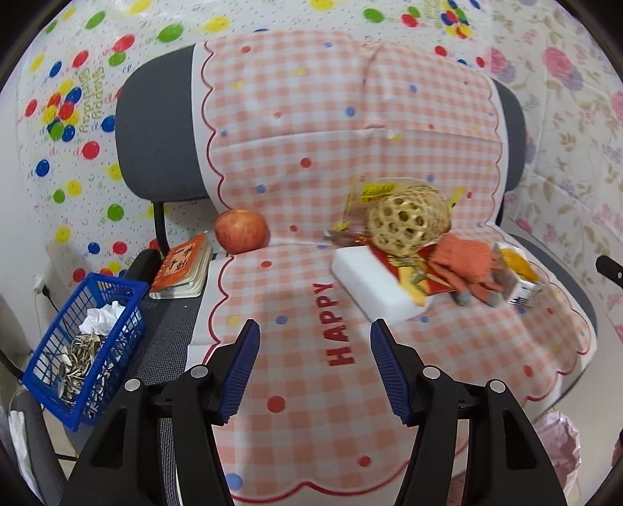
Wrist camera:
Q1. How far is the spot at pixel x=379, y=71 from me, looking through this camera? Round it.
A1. 0.27 meters.

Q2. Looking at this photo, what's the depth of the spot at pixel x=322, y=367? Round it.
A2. 0.20 meters.

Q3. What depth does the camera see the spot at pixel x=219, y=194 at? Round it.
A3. 0.34 meters.

